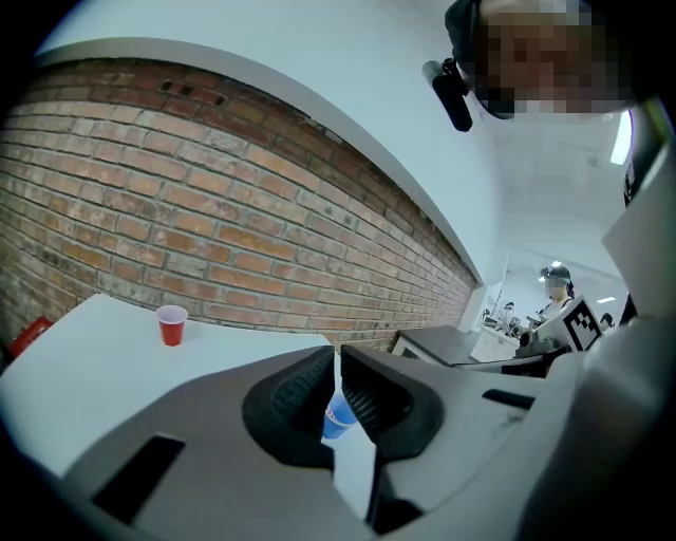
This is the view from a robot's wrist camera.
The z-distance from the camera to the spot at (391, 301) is 34.3 inches.
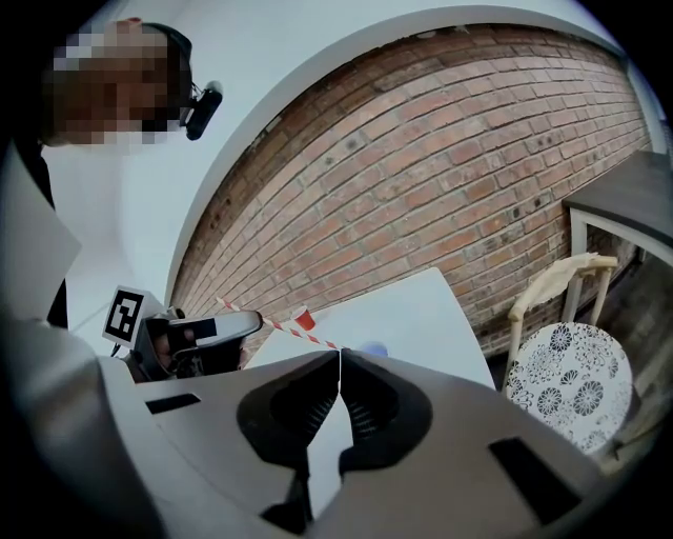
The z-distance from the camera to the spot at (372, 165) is 16.7 inches.
